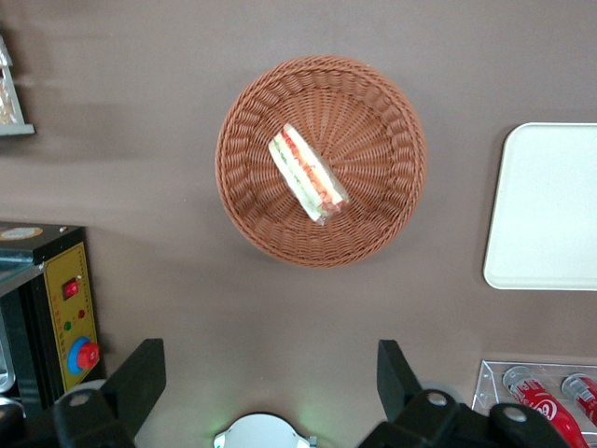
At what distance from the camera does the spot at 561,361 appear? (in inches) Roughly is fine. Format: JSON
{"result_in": 25}
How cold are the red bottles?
I can't tell their temperature from a photo.
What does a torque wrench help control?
How tightly a bolt is turned
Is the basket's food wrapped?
Yes
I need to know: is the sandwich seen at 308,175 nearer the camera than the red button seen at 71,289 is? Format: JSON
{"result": true}
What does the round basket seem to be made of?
Wicker
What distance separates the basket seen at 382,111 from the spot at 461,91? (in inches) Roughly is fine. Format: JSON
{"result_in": 5}
